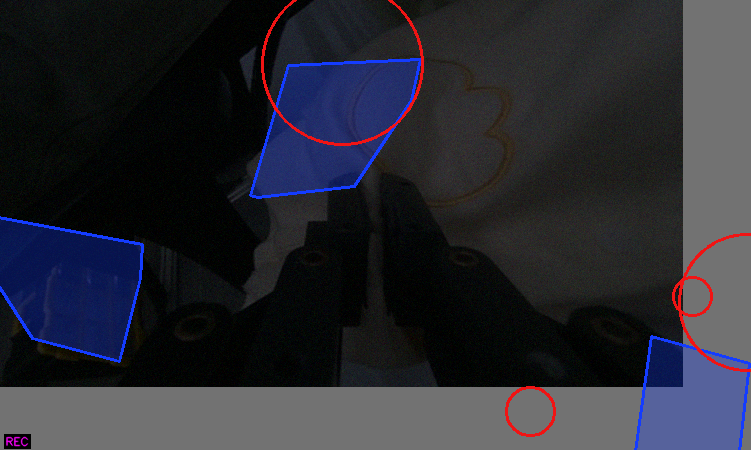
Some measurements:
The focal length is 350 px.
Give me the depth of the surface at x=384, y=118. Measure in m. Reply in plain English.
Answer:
Roughly 0.136 metres.
